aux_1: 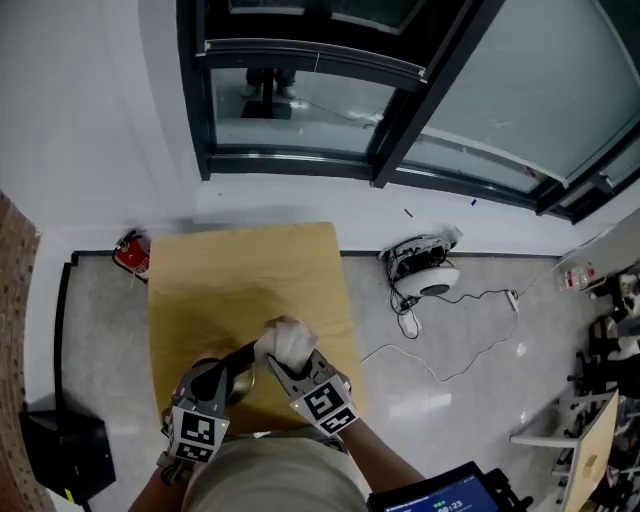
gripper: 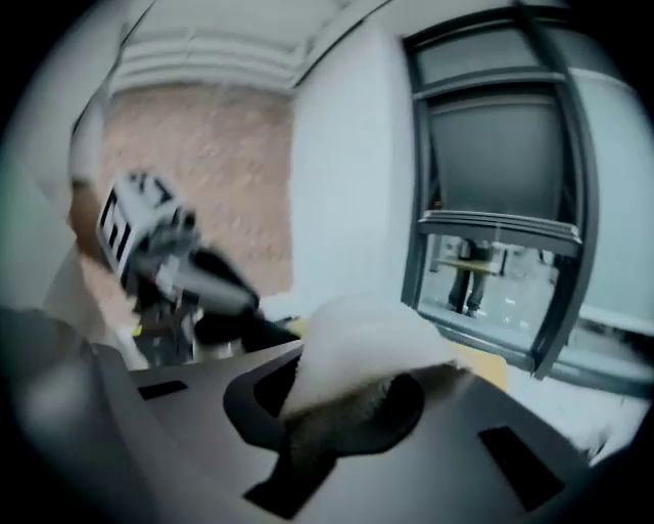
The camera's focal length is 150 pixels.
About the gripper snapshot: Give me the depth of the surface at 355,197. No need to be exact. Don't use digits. Seven hundred ninety-two millimetres.
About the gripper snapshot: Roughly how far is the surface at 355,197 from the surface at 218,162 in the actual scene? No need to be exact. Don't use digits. One thousand one hundred fifteen millimetres.
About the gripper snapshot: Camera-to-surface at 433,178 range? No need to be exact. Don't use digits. Seven hundred sixty-four millimetres.
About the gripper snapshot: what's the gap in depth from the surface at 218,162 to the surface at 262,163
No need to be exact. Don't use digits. Two hundred seven millimetres.
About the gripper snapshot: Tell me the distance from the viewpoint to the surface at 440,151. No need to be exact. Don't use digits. Seven hundred thirty-eight millimetres.
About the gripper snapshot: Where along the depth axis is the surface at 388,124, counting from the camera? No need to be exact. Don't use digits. Five hundred fifty-eight millimetres.
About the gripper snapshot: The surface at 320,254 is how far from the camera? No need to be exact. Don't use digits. One thousand one hundred twenty-four millimetres.
